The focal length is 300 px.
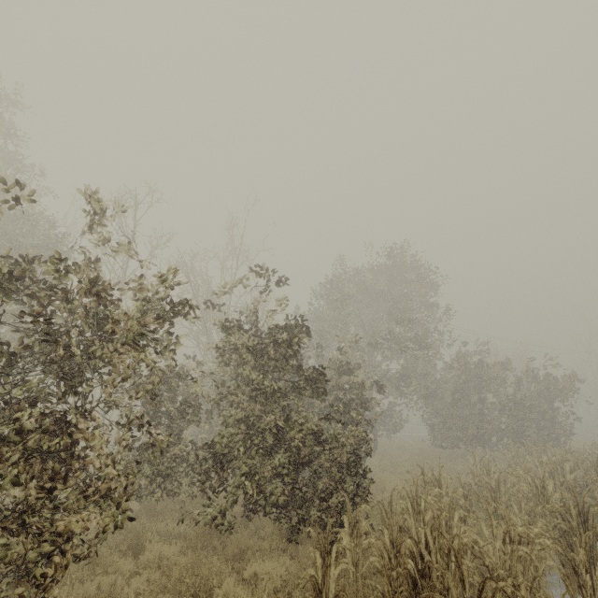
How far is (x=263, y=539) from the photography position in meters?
7.01

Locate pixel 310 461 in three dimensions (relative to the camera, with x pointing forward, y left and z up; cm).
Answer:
(773, -30, -419)

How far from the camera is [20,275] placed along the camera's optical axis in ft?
12.0

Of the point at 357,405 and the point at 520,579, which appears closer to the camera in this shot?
the point at 520,579

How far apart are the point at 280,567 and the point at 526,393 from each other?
787 inches

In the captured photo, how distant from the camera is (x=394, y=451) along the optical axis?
66.7 feet

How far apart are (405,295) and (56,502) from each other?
20.5 m

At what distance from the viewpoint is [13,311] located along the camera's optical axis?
995cm

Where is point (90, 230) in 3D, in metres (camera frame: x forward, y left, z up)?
(4.82, 3.37, 1.11)

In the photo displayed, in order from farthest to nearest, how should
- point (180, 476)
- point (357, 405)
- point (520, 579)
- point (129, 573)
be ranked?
point (357, 405), point (180, 476), point (129, 573), point (520, 579)

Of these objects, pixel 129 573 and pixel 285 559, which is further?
pixel 285 559

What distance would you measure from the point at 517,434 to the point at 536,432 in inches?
42.6

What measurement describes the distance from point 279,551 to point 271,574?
715 mm

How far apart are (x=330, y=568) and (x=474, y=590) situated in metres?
3.12

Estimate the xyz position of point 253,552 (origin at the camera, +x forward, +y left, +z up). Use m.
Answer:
(5.96, 0.90, -5.06)

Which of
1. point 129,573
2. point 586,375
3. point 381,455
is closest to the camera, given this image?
point 129,573

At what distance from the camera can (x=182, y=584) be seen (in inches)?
191

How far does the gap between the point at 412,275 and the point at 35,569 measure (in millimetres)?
20120

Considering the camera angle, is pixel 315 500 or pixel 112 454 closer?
pixel 112 454

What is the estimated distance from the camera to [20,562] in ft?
11.7

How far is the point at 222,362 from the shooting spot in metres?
7.44

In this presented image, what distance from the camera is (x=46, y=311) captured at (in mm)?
4223

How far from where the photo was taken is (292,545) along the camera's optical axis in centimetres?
652
